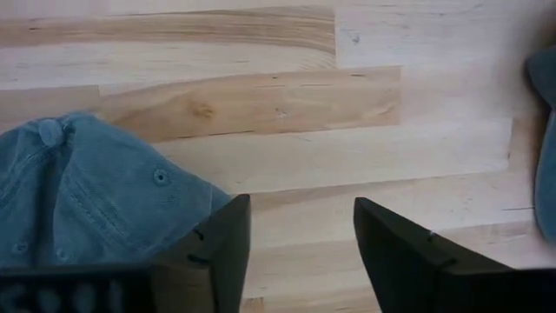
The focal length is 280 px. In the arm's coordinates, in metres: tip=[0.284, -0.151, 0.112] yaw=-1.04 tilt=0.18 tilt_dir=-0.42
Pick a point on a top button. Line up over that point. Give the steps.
Top button: pixel (50, 131)
Where the gripper would land: (269, 143)
Gap right in the image ~ -0.143 m
Gap up in the image ~ 0.020 m
Image right, in the arm's axes = (cos(yaw), sin(yaw)) = (cos(-1.04), sin(-1.04)) = (0.506, -0.862)
Image up, in the arm's axes = (-sin(yaw), cos(yaw)) = (0.862, 0.506)
Move = gap right * image right + gap up * image up = -0.143 * (0.506, -0.862) + 0.020 * (0.862, 0.506) = (-0.055, 0.133) m
Target = tip + move = (0.284, -0.151) + (-0.055, 0.133) = (0.229, -0.018) m
Length of the move = sqrt((-0.055)**2 + 0.133**2) = 0.144 m
Lined up before moving (within 0.02 m)? 0.144 >= 0.02, so no
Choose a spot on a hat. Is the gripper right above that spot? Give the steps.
Hat: pixel (101, 203)
Where the gripper would land: (269, 143)
Gap right in the image ~ -0.114 m
Gap up in the image ~ -0.025 m
Image right, in the arm's axes = (cos(yaw), sin(yaw)) = (cos(-1.04), sin(-1.04)) = (0.506, -0.862)
Image up, in the arm's axes = (-sin(yaw), cos(yaw)) = (0.862, 0.506)
Move = gap right * image right + gap up * image up = -0.114 * (0.506, -0.862) + (-0.025) * (0.862, 0.506) = (-0.079, 0.086) m
Target = tip + move = (0.284, -0.151) + (-0.079, 0.086) = (0.205, -0.065) m
Length of the move = sqrt((-0.079)**2 + 0.086**2) = 0.117 m
Lined up (within 0.02 m)? 0.117 >= 0.02, so no
